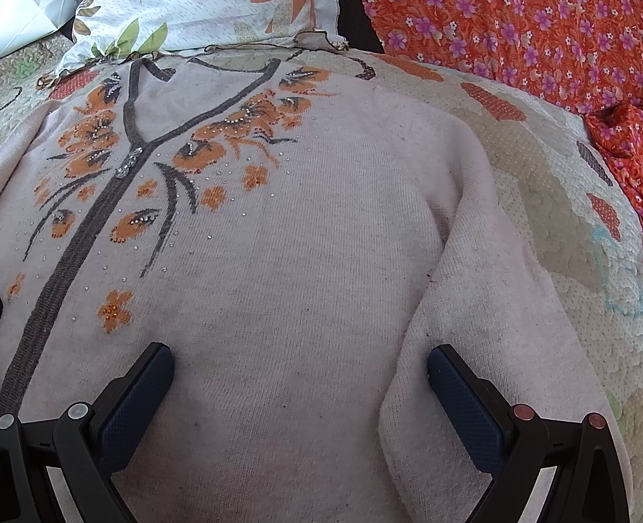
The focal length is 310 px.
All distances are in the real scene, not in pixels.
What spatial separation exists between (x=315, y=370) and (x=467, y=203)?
104mm

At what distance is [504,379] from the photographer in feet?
0.283

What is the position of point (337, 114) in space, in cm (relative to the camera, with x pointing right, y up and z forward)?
(1.3, 10.5, 20.1)

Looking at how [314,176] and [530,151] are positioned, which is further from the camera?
[530,151]

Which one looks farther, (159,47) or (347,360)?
(159,47)

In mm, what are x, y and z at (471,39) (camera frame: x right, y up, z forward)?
(237, 335, 334)

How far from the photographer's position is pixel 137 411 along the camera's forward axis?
69 mm

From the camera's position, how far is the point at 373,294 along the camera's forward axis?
0.410 ft

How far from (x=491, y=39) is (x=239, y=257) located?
1.585 ft

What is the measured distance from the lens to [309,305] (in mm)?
119

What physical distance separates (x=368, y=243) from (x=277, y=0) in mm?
337

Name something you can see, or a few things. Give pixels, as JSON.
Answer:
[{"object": "white bag", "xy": [4, 0]}, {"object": "orange flowered cloth", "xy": [530, 15]}]

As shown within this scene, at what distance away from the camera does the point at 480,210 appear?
5.07 inches

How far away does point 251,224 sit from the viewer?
138 mm

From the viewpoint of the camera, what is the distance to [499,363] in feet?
0.295

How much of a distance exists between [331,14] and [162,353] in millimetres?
438

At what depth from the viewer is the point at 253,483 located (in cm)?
7.7

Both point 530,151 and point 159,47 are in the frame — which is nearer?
point 530,151
